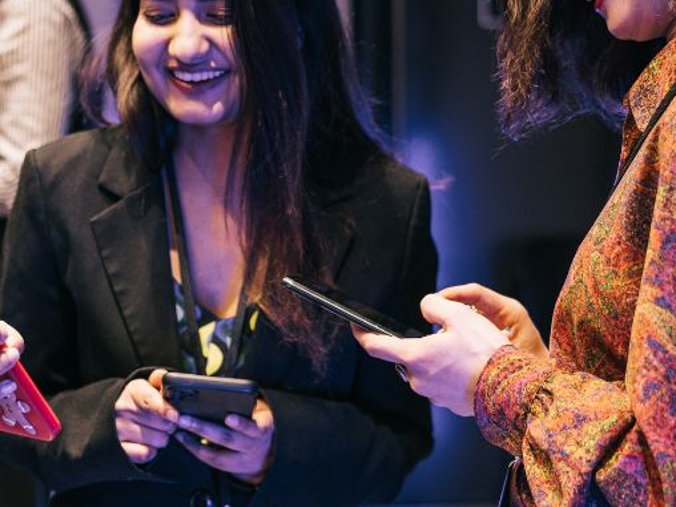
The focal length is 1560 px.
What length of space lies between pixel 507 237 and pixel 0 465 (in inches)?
112

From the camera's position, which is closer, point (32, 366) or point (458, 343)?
point (458, 343)

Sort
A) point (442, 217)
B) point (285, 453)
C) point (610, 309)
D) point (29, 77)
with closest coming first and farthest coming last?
point (610, 309)
point (285, 453)
point (29, 77)
point (442, 217)

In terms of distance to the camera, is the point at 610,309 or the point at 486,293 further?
the point at 486,293

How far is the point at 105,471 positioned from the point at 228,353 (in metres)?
0.22

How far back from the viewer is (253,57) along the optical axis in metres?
2.01

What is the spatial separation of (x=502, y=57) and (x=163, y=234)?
49 centimetres

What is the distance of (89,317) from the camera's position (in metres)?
2.02

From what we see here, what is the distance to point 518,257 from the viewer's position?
484 cm

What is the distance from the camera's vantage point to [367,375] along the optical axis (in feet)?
6.74

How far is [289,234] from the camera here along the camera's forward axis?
6.57 feet

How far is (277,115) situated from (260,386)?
13.9 inches

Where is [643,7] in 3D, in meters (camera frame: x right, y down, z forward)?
(0.30, -0.25, 1.59)

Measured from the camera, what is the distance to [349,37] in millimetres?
2144

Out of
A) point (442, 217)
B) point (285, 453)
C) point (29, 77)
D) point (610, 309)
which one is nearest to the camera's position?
point (610, 309)

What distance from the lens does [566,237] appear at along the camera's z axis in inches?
219

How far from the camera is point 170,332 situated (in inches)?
78.7

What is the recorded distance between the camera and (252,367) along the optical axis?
1.97 metres

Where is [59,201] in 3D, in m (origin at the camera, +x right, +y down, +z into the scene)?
(-0.37, -0.07, 2.06)

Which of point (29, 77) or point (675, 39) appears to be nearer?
point (675, 39)

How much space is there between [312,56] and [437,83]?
3421 millimetres

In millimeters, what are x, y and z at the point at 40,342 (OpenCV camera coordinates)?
(-394, 119, 2054)

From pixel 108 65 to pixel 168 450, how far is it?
573 millimetres
